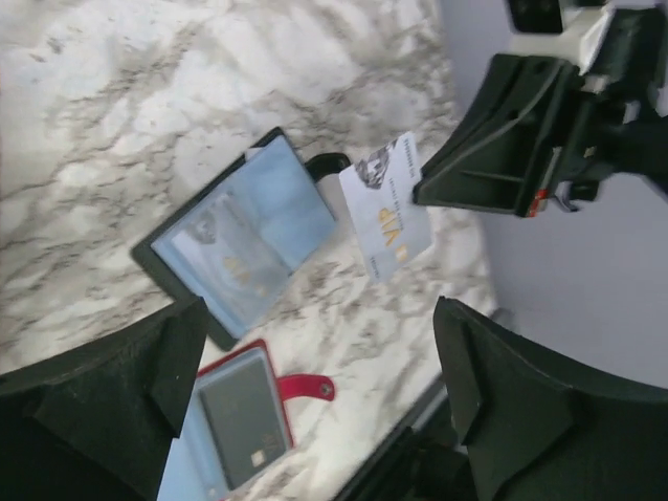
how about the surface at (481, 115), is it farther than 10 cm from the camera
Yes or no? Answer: yes
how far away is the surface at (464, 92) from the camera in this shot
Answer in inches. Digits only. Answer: 22.4
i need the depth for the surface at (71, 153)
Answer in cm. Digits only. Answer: 24.3
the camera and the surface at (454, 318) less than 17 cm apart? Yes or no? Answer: yes
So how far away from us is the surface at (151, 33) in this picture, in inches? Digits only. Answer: 10.8
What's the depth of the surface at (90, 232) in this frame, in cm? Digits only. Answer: 24.9
